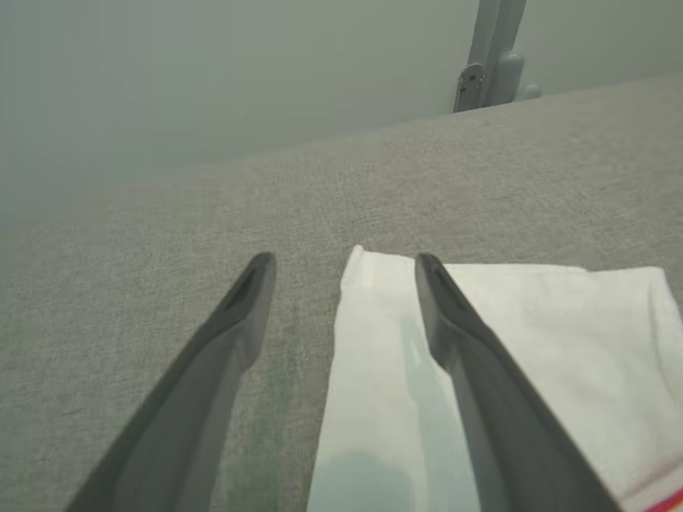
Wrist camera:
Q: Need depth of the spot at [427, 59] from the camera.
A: About 0.404 meters from the camera.
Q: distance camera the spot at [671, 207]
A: About 0.154 meters from the camera.
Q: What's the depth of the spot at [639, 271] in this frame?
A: It's roughly 0.137 meters from the lens.
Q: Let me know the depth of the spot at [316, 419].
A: It's about 0.120 meters away.
